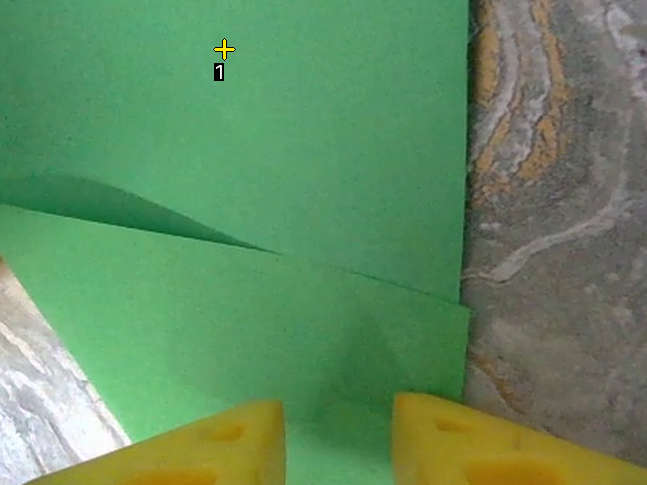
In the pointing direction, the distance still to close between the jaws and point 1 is 3 centimeters.
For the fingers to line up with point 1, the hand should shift 2 centimeters to the left.
